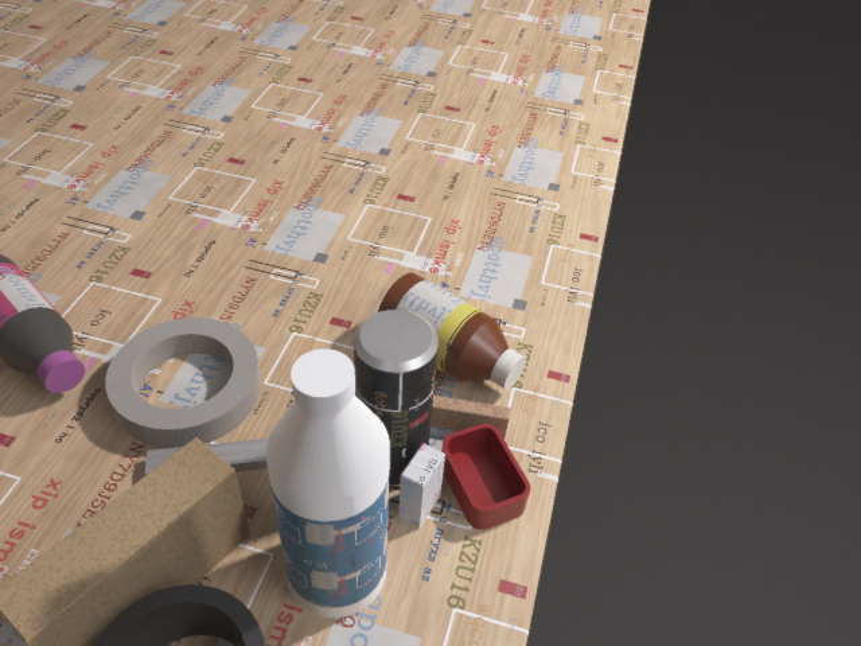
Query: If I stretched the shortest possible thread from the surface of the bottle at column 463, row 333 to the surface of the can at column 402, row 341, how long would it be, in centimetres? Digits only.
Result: 5.1
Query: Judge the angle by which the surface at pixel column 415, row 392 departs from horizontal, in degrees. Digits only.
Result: 90
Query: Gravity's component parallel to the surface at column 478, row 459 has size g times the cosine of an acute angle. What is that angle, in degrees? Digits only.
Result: 90
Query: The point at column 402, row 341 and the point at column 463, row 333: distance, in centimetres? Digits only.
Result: 12.4
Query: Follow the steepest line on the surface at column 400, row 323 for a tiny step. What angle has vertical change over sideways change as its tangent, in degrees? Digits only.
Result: 0
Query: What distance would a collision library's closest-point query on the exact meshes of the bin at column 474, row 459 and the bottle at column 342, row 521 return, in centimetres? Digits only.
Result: 6.3
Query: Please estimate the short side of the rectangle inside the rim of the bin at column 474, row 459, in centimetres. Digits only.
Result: 3.8
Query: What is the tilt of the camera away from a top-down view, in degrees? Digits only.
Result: 44
